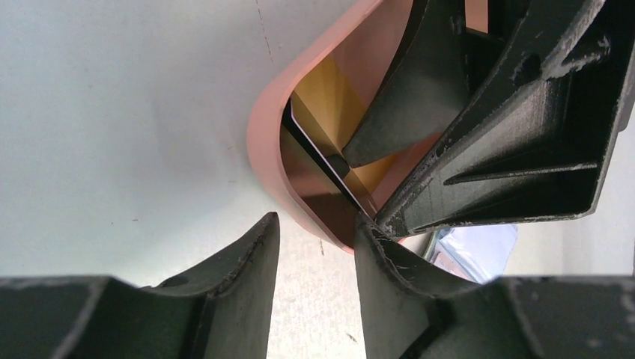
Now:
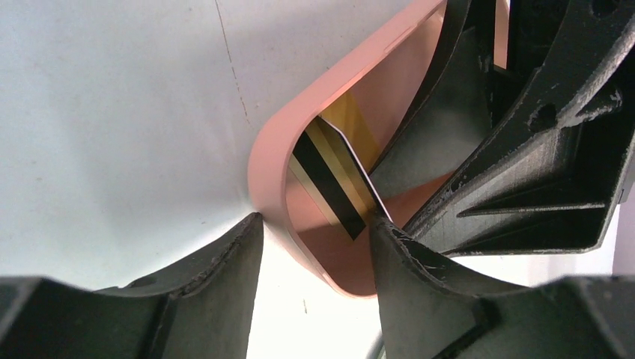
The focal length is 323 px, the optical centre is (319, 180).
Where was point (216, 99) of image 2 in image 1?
[243, 36]
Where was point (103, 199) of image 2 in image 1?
[140, 114]
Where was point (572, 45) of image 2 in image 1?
out of view
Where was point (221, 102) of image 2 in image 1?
[247, 39]
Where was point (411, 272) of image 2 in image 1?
on the gripper
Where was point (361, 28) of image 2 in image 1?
out of view
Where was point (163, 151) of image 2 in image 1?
[195, 77]
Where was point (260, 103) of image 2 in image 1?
[283, 45]
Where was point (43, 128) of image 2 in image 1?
[92, 41]
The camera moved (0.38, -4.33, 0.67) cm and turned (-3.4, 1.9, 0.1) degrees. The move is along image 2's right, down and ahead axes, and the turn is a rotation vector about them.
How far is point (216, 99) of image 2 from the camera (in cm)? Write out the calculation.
Match in image 1: (243, 36)
Lens distortion: small
Without the rotation = (243, 36) rotated by (3.4, -1.9, -0.1) degrees = (229, 11)
Parallax in y = 11 - 99 = -88 px
Pixels from centre = 11 - 180 = -169 px
Depth = (focal length * move down - pixels from centre * move ahead) / parallax = (323 * (-4.33) - (-169) * 0.67) / (-88) = (-1398.59 - (-113.23)) / (-88) = -1285.36 / (-88) = 14.6 cm
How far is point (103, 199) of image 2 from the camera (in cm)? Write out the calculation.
Match in image 1: (140, 114)
Lens distortion: small
Without the rotation = (140, 114) rotated by (3.4, -1.9, -0.1) degrees = (123, 93)
Parallax in y = 93 - 199 = -106 px
Pixels from centre = 93 - 180 = -87 px
Depth = (focal length * move down - pixels from centre * move ahead) / parallax = (323 * (-4.33) - (-87) * 0.67) / (-106) = (-1398.59 - (-58.29)) / (-106) = -1340.3 / (-106) = 12.6 cm
